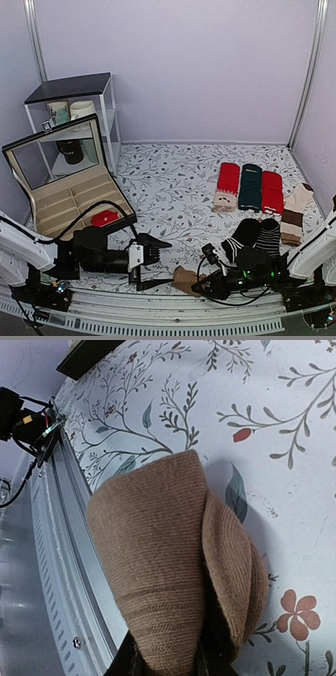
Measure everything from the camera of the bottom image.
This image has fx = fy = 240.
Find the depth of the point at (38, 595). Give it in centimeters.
Roughly 23.8 cm.
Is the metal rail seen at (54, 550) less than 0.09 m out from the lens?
No.
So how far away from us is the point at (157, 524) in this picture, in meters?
Roughly 0.079 m.
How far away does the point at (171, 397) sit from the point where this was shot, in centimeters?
Roughly 16.1 cm.
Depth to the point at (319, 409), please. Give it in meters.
Roughly 0.085 m.
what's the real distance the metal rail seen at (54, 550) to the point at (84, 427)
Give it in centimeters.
Roughly 15.0 cm.
